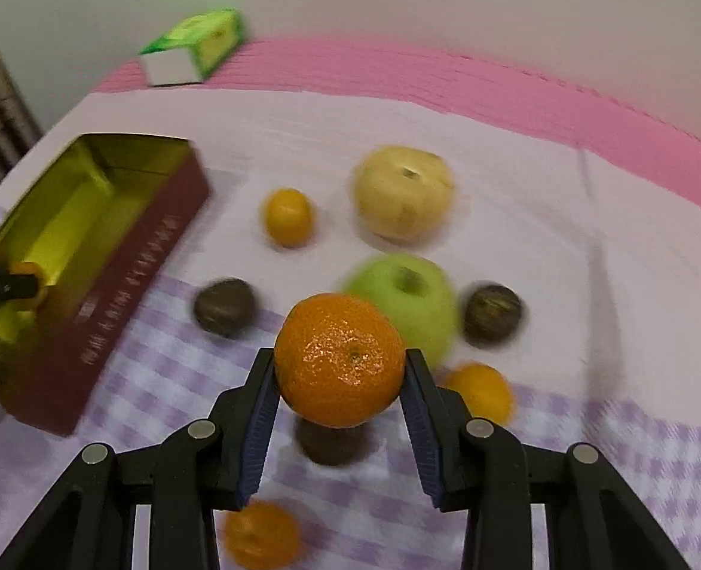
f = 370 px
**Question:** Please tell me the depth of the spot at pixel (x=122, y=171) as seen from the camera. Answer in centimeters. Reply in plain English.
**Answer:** It's about 30.8 cm away.

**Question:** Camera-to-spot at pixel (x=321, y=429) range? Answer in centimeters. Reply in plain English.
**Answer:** Somewhere near 16.2 cm.

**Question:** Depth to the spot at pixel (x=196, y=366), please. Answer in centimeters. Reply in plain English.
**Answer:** 20.6 cm.

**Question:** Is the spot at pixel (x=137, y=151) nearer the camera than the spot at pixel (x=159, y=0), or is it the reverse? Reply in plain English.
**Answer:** The spot at pixel (x=137, y=151) is closest.

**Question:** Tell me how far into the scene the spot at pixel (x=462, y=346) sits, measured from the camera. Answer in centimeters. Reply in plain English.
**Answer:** I'd say 20.5 cm.

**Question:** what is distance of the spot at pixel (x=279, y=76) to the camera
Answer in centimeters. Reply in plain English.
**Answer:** I'd estimate 37.7 cm.

